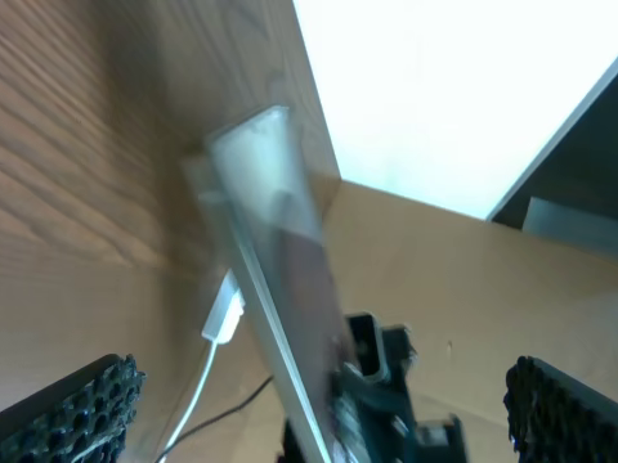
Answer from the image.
[request] I need to know which of the point at (267, 73) and the point at (563, 329) is farther from the camera. Format: JSON
[reply] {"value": "point at (563, 329)"}
[request] What's the distance to the point at (9, 197) from the camera position, in metres? A rough figure will do. Format: JSON
[reply] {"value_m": 0.25}
[request] The point at (449, 28): how much farther than the point at (131, 57), in metres? A rough figure will do. Format: JSON
[reply] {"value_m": 0.15}
[request] Give me the direct distance from the point at (131, 57) to the point at (563, 329). Use metres. A rough figure will do. Format: JSON
[reply] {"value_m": 0.89}
